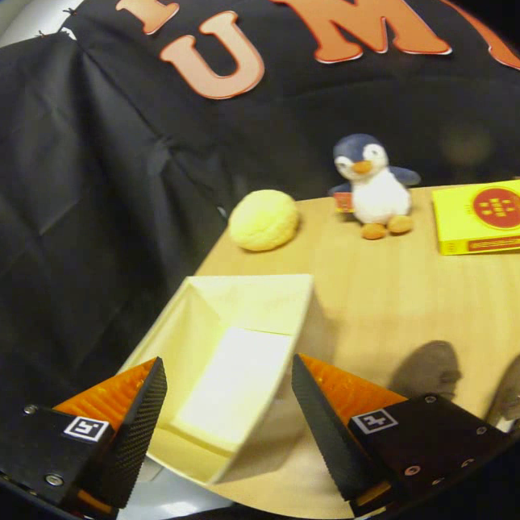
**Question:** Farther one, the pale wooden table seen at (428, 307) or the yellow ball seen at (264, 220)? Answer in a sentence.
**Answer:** Between the pale wooden table seen at (428, 307) and the yellow ball seen at (264, 220), the one lying at greater depth is the yellow ball.

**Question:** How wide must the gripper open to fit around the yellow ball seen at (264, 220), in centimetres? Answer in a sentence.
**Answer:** Width-wise, the yellow ball seen at (264, 220) comes in at 16.3 cm.

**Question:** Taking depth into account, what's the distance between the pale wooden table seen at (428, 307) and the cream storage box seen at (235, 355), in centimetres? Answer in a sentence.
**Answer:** The Euclidean distance from the pale wooden table seen at (428, 307) to the cream storage box seen at (235, 355) measures 32.4 cm.

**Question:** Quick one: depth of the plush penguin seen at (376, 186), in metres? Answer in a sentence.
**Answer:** Along the camera's viewing axis, the plush penguin seen at (376, 186) is 0.424 m out.

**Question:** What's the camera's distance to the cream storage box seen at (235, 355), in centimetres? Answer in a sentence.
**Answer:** The cream storage box seen at (235, 355) sits 40.7 cm from the camera.

